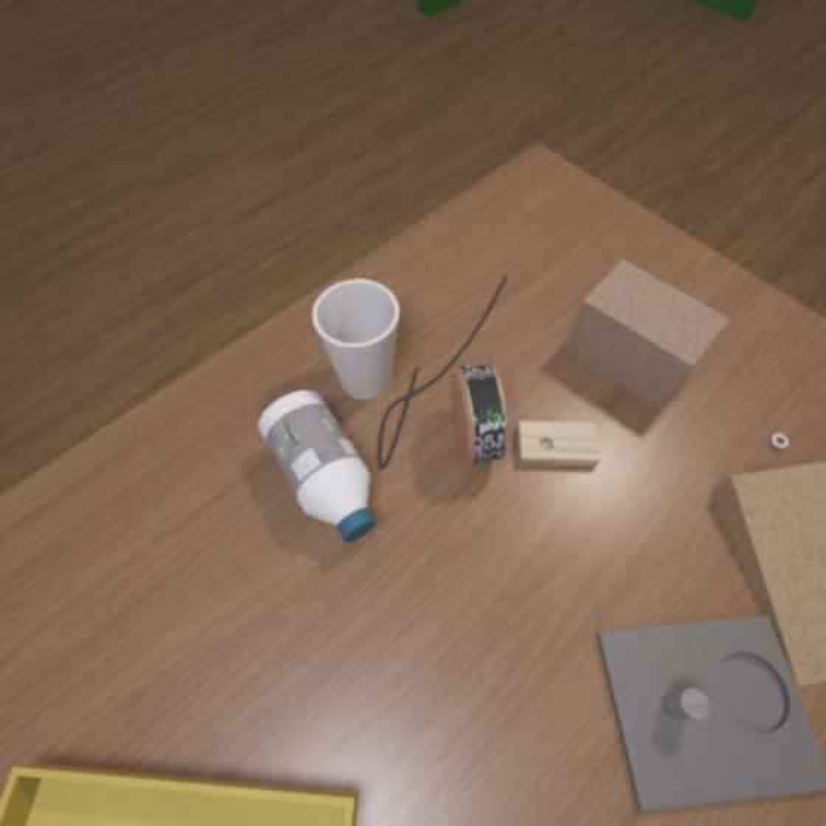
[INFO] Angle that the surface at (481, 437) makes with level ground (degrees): 56
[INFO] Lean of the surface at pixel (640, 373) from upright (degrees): 0
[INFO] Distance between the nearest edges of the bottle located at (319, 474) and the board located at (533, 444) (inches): 5.3
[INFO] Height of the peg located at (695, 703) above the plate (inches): 1.4
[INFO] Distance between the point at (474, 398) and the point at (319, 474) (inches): 5.4
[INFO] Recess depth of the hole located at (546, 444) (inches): 0.4
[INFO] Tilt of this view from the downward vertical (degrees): 29
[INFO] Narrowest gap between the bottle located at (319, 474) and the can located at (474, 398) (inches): 3.3
